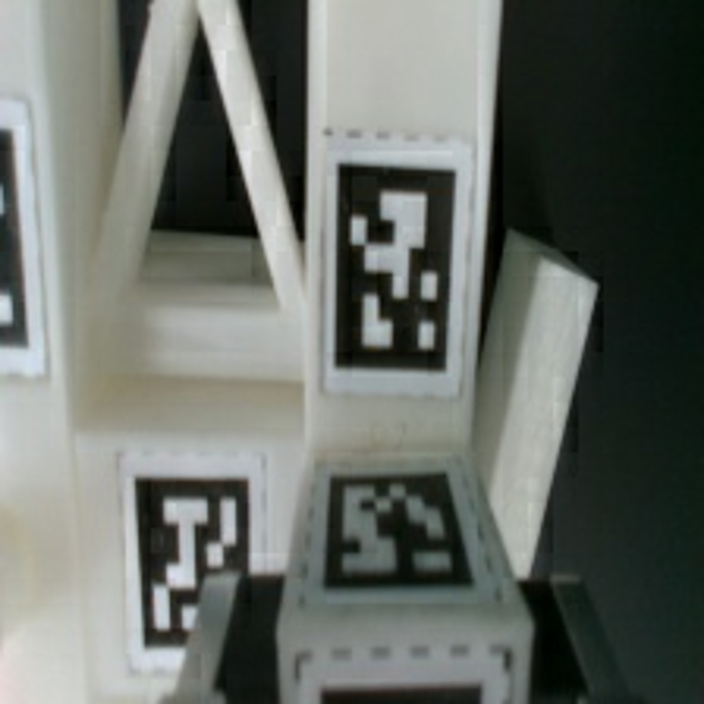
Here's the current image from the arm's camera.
the surface at (545, 212) camera range: 18.6 cm.
which nearer the surface at (444, 671) or the surface at (33, 281): The surface at (444, 671).
camera-to-surface at (366, 127) distance: 7.8 cm.
